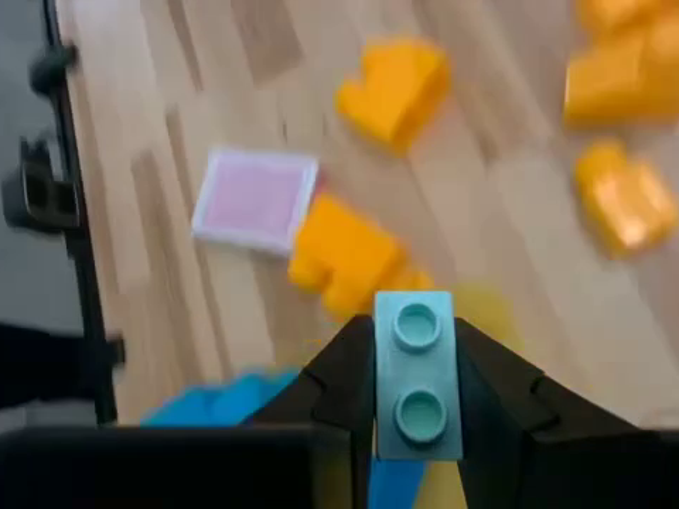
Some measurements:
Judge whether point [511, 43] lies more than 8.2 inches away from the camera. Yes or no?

Yes

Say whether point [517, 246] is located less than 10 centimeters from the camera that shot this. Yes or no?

No

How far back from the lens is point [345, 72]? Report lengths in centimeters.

34.5 centimeters

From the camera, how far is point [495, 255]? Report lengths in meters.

0.276 meters

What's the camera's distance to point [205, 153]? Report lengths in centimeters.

37.9 centimeters

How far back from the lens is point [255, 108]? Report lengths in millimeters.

370 millimeters

